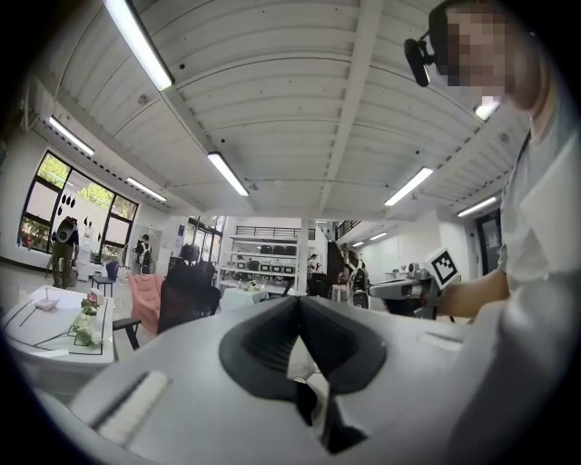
Between point (197, 169) and point (352, 199), the more distant from the lens is point (352, 199).
The real-world distance between point (300, 111) and point (197, 169) is approximately 7.5 ft.
Point (241, 304) lies at a distance from point (192, 200) of about 11.0 ft.
Point (300, 111) appears at a camera distance of 4.3 ft.
The estimated depth of point (202, 124) from the camera is 4.6 ft.
Of point (241, 304) and point (353, 198), the more remote from the camera is point (353, 198).
From the viewpoint of this photo, point (192, 200) is 11.6 ft away.
The distance from point (202, 124) to point (352, 199) is 11.0 ft.
